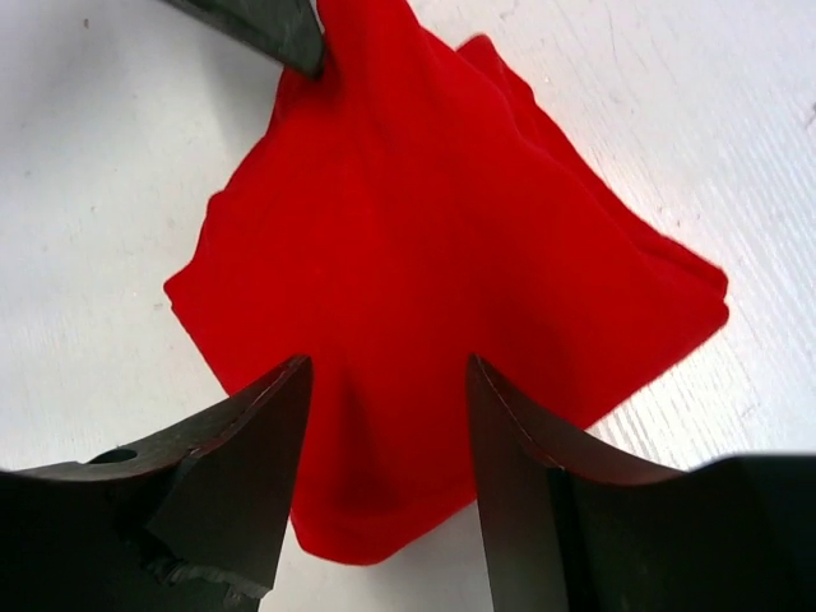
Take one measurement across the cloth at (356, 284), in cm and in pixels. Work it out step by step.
Actual span ≈ 19.7 cm
Edge pixels: (222, 384), (563, 133)
Span in pixels = √((563 - 222)² + (384 - 133)²) = 423 px
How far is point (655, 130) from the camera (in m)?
0.22
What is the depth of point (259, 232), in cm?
22.7
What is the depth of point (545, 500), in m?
0.06
